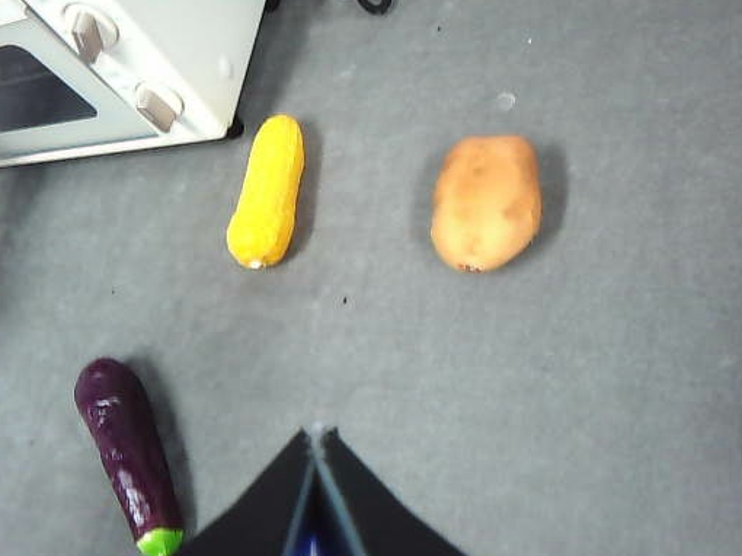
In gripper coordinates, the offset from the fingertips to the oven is 19.6 centimetres left, 7.5 centimetres up and 39.8 centimetres forward.
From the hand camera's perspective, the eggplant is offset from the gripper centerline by 17.3 centimetres down.
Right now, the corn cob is 36.4 centimetres from the gripper tips.
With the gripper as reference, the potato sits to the right.
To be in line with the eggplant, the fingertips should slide 12.7 centimetres left.
